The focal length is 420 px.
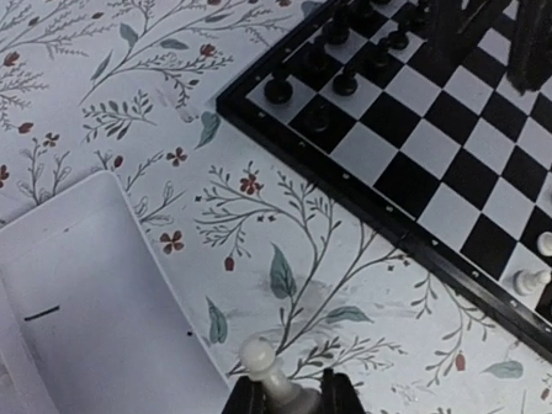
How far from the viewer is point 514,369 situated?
221mm

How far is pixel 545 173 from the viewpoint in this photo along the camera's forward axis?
249 mm

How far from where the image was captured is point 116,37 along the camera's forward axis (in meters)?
0.29

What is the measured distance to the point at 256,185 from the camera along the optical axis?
254mm

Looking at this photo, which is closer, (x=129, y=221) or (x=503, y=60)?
(x=129, y=221)

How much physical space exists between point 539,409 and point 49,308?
12.07 inches

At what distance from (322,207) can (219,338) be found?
97 millimetres

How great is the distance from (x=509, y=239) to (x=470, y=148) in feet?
0.21

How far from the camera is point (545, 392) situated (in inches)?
8.47

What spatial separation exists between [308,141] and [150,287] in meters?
0.12

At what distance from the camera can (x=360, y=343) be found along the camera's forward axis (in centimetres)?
22.5

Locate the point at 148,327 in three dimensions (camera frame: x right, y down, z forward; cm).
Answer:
(-7.1, 6.7, 22.1)

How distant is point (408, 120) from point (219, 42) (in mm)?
146

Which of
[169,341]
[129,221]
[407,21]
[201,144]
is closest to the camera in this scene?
[169,341]

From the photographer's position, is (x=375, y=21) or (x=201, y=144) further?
(x=375, y=21)

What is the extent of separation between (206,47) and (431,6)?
19.2cm

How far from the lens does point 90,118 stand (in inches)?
10.39

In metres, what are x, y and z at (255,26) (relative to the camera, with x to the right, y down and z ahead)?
(-0.016, -0.136, 0.297)

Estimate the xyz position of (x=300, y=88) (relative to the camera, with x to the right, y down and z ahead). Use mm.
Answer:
(15, -76, 260)

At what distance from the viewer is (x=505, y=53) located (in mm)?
284

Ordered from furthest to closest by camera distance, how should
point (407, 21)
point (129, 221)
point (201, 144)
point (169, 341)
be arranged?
point (407, 21)
point (201, 144)
point (129, 221)
point (169, 341)

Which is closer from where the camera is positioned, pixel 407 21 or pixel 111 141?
pixel 111 141

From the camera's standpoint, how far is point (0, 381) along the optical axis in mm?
201
